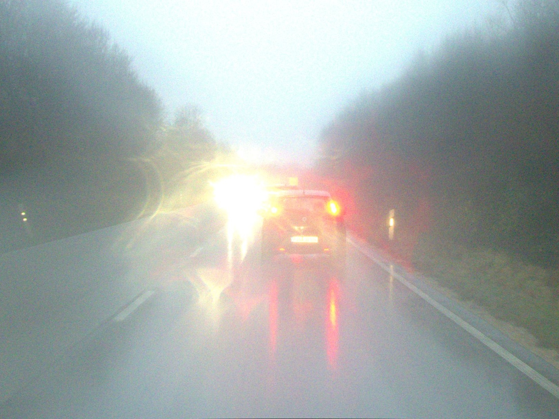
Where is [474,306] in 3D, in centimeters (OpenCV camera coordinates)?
(252, 125, 1545)

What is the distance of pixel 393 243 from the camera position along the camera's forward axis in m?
31.1

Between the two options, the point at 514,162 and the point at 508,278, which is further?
the point at 514,162

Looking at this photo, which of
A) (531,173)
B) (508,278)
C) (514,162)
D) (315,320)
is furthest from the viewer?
(514,162)

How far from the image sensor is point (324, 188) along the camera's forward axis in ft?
73.4

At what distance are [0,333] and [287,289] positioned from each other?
10.8 meters

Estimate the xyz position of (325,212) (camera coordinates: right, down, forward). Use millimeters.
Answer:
(858, 58, 22406)

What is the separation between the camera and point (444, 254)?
25.2 meters

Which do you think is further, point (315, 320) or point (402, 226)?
point (402, 226)

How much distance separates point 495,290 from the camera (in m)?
17.0

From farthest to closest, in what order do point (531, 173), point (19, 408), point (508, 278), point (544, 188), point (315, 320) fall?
point (531, 173) > point (544, 188) > point (315, 320) > point (508, 278) > point (19, 408)

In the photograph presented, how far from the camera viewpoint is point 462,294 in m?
17.2

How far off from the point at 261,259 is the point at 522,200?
1095 centimetres

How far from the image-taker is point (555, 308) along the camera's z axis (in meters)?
14.3

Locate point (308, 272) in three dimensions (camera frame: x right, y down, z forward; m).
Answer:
(0.54, 1.17, 22.43)

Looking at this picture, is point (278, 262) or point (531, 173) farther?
point (531, 173)

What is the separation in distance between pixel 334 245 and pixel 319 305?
1.16 metres

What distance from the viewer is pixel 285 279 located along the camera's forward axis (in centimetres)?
2246

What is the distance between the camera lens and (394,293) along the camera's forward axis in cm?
3112

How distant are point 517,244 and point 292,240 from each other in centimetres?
1504

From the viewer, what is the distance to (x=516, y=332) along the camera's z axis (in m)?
12.7

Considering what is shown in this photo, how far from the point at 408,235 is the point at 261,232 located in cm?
950

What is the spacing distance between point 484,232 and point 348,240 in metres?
16.5
